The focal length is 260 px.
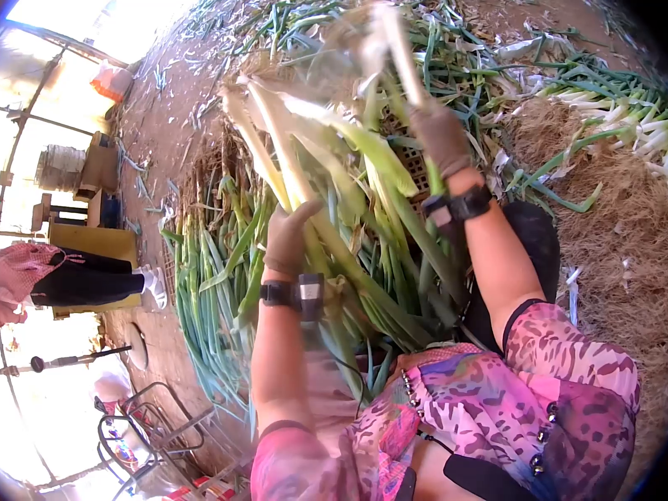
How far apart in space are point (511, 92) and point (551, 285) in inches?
35.68

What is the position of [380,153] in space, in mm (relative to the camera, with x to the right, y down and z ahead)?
(51, -104, 261)

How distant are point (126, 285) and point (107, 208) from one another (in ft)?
3.031

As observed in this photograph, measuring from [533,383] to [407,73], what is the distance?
43.8cm

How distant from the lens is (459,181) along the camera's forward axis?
297mm

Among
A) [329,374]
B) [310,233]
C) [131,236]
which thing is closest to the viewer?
[310,233]

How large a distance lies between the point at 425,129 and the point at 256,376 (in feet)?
1.381

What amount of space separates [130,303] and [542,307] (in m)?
2.394

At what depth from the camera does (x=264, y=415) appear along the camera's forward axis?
29.8 centimetres

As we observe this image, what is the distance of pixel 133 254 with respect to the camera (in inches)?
57.77

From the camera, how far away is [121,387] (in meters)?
1.632

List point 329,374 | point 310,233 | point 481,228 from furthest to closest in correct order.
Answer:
1. point 329,374
2. point 310,233
3. point 481,228

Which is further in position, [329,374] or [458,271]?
[329,374]

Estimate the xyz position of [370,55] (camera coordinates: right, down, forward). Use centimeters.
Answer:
(7.0, -34.8, 36.0)

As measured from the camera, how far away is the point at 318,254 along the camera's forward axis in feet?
1.312

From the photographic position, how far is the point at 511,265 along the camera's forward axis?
0.272 m

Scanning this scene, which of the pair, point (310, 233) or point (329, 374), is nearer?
point (310, 233)

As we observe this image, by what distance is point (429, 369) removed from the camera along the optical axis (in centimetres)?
33.0

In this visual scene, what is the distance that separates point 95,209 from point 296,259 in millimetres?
2427

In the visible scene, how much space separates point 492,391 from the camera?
0.644ft

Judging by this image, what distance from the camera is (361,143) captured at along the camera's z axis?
0.858ft

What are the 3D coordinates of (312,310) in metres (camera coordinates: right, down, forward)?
(-0.031, 0.088, 0.368)

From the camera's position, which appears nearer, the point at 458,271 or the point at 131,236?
the point at 458,271
